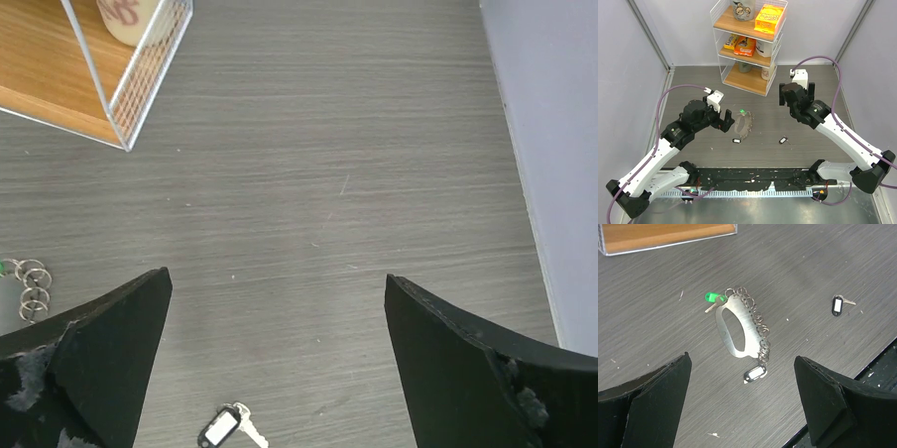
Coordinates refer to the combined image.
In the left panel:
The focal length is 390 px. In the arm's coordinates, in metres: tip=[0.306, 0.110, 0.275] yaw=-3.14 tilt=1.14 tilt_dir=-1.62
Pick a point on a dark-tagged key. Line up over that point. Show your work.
Dark-tagged key: pixel (223, 428)
Spot straight below the gripper: (249, 319)
Offset right in the picture ≈ -0.022 m
Offset up in the picture ≈ -0.103 m
Picture right, in the arm's axes = (cos(yaw), sin(yaw)) = (cos(-3.14), sin(-3.14)) = (-1.000, -0.002)
Picture up, in the arm's axes = (-sin(yaw), cos(yaw)) = (0.002, -1.000)
Move = offset right * picture right + offset up * picture up = -0.022 * (-1.000, -0.002) + (-0.103) * (0.002, -1.000) = (0.022, 0.103) m
Target = tip + move = (0.306, 0.110) + (0.022, 0.103) = (0.328, 0.213) m
Length of the move = sqrt(0.022^2 + 0.103^2) = 0.105 m
Already lined up (within 0.02 m)? 0.105 >= 0.02, so no
